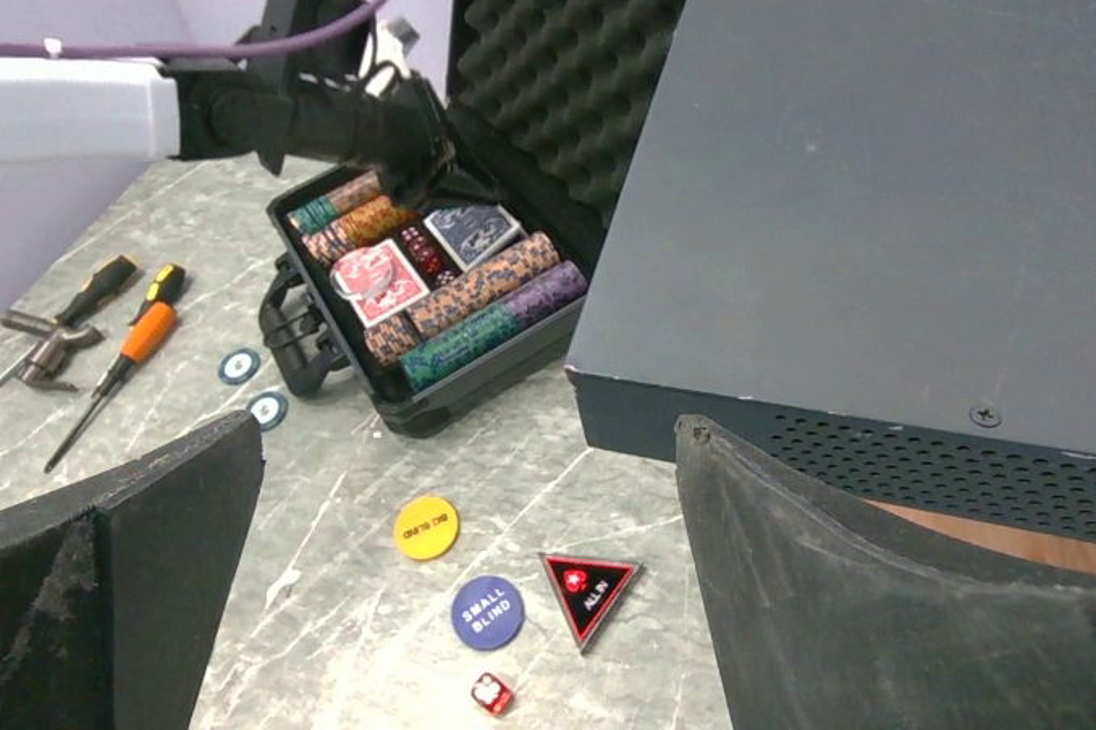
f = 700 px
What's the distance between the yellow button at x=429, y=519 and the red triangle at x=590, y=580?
12.6 cm.
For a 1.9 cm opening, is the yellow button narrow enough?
No.
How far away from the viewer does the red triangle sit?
45.8 cm.
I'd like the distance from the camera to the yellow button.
51.4 cm.
